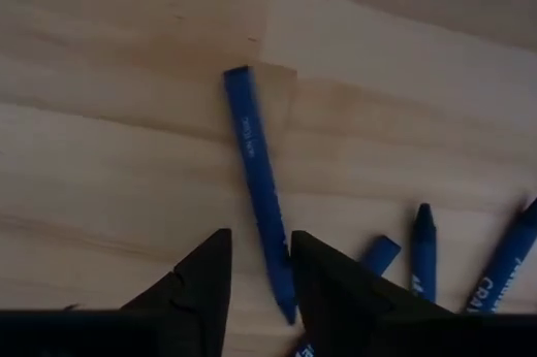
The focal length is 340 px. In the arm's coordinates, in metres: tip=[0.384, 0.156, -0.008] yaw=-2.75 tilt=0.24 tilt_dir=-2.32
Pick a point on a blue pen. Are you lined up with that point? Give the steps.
Blue pen: at (516, 241)
Where the gripper would land: (264, 246)
Gap right in the picture ≈ 0.097 m
Gap up in the picture ≈ -0.006 m
Picture right, in the arm's axes = (cos(yaw), sin(yaw)) = (cos(-2.75), sin(-2.75)) = (-0.924, -0.382)
Picture up, in the arm's axes = (-sin(yaw), cos(yaw)) = (0.382, -0.924)
Move = gap right × picture right + gap up × picture up = 0.097 × (-0.924, -0.382) + (-0.006) × (0.382, -0.924) = (-0.092, -0.032) m
Goal = tip + move = (0.384, 0.156) + (-0.092, -0.032) = (0.292, 0.124) m
Distance to move = √((-0.092)² + (-0.032)²) = 0.097 m
Lined up (within 0.02 m)? 0.097 ≥ 0.02, so no
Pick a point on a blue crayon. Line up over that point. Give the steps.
Blue crayon: at (422, 235)
Where the gripper would land: (264, 246)
Gap right in the picture ≈ 0.056 m
Gap up in the picture ≈ 0.000 m
Picture right, in the arm's axes = (cos(yaw), sin(yaw)) = (cos(-2.75), sin(-2.75)) = (-0.924, -0.382)
Picture up, in the arm's axes = (-sin(yaw), cos(yaw)) = (0.382, -0.924)
Move = gap right × picture right + gap up × picture up = 0.056 × (-0.924, -0.382) + 0.000 × (0.382, -0.924) = (-0.052, -0.021) m
Goal = tip + move = (0.384, 0.156) + (-0.052, -0.021) = (0.332, 0.135) m
Distance to move = √((-0.052)² + (-0.021)²) = 0.056 m
Lined up before moving (within 0.02 m)? 0.056 ≥ 0.02, so no
